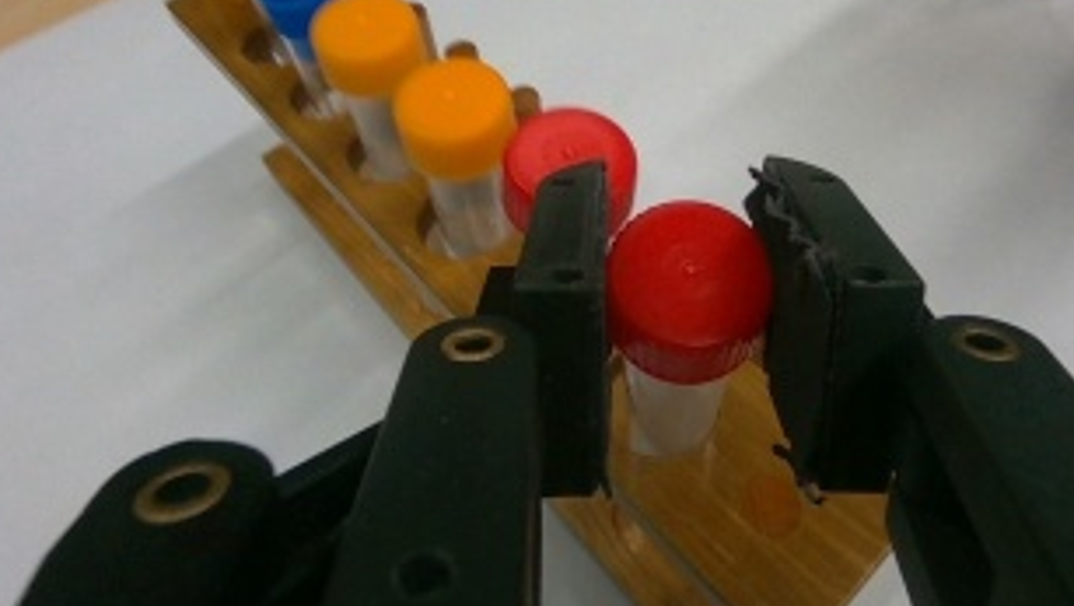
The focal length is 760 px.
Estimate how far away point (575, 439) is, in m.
0.079
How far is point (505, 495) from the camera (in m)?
0.054
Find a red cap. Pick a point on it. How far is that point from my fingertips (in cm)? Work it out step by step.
Where the fingertips would meet: pixel (676, 251), depth ≈ 11.4 cm
Red cap: pixel (687, 260), depth ≈ 9.0 cm
Ahead = object depth - fingertip depth = 9.0 - 11.4 = -2.4 cm
Right of the fingertips ≈ -0.1 cm
Down from the fingertips ≈ 0.0 cm
Straight-line distance = √(ahead² + right² + down²) = √((-2.4)² + (-0.1)² + 0.0²) = 2.4 cm
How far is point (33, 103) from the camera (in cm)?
33.5
